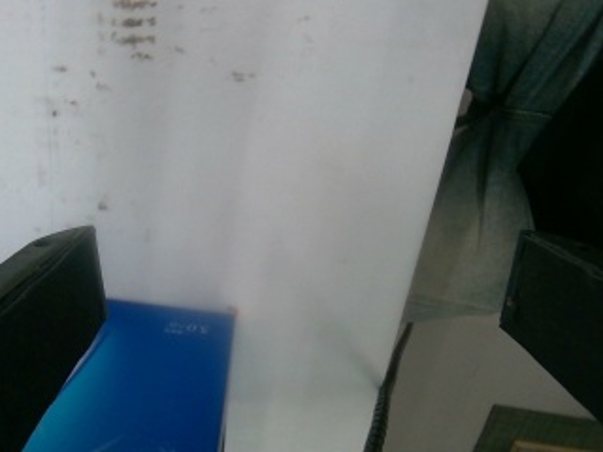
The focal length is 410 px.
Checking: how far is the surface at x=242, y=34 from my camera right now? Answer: I'd estimate 27.8 cm.
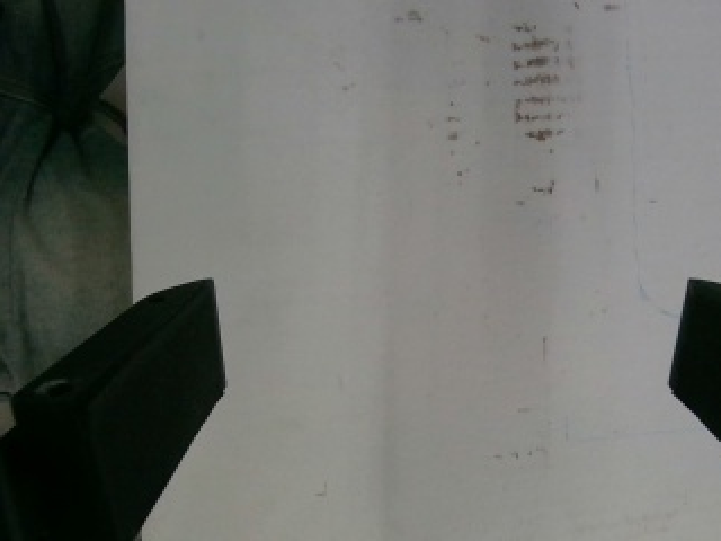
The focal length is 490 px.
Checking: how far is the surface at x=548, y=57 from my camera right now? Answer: I'd estimate 29.2 cm.
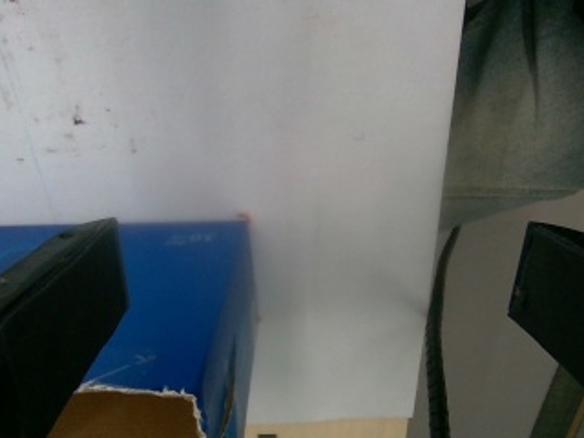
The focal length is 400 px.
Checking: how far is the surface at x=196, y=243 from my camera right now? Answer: I'd estimate 27.1 cm.
